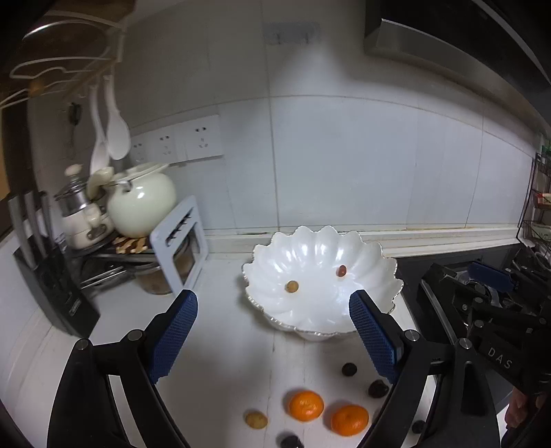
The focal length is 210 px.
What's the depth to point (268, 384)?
About 24.6 centimetres.
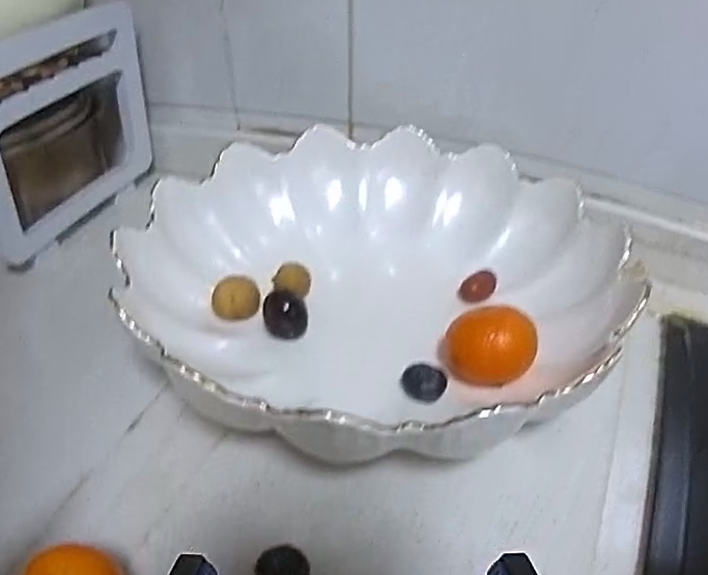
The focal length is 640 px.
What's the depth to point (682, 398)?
About 32.7 centimetres.
